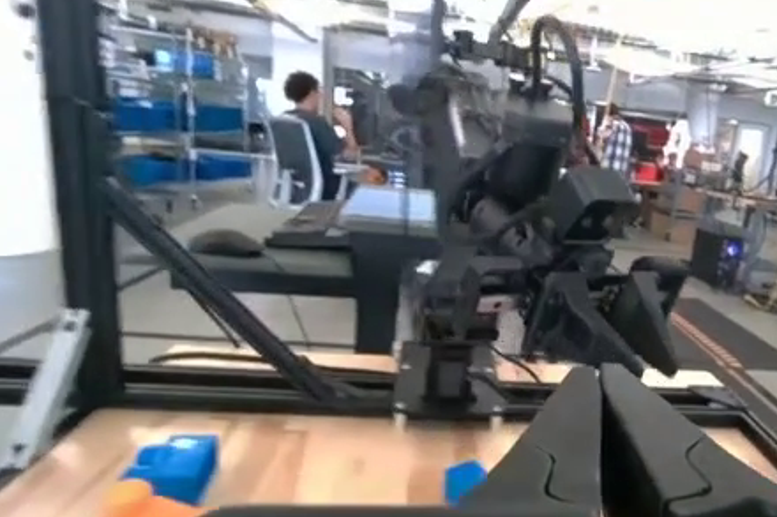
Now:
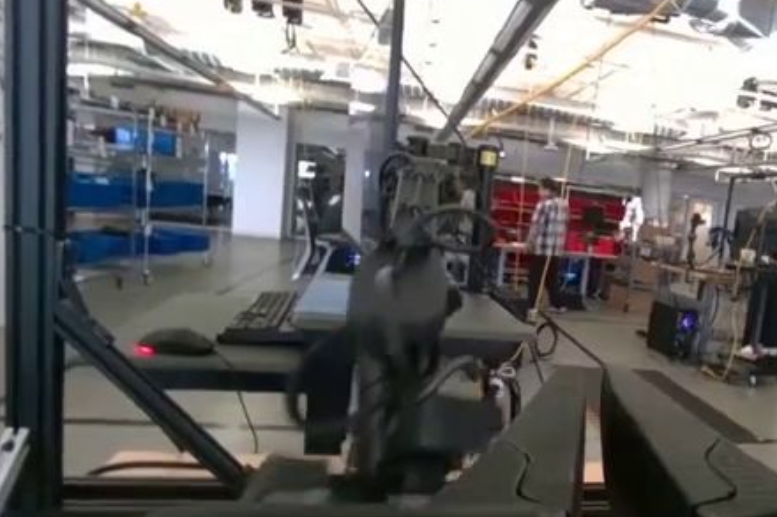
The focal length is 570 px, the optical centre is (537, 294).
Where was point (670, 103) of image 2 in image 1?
[724, 15]
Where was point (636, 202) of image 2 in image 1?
[682, 125]
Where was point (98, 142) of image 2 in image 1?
[139, 64]
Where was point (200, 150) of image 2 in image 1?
[238, 75]
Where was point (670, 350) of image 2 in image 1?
[713, 278]
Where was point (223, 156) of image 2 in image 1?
[260, 82]
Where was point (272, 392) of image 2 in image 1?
[321, 296]
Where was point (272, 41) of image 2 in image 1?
out of view
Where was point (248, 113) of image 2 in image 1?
[283, 36]
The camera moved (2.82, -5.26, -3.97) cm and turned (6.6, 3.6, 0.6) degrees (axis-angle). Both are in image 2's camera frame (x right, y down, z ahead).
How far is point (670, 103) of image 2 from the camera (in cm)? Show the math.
Match in image 1: (724, 15)
Lens distortion: small
Corrected for the turn = (724, 15) rotated by (-6.6, -3.6, -0.6) degrees = (675, 95)
Shift in y = 95 - 103 = -8 px, too small to triangulate
Depth ≈ 502.4 cm
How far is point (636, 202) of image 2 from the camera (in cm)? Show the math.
Match in image 1: (682, 125)
Lens distortion: small
Corrected for the turn = (682, 125) rotated by (-6.6, -3.6, -0.6) degrees = (640, 195)
Shift in y = 195 - 202 = -7 px, too small to triangulate
Depth ≈ 521.2 cm
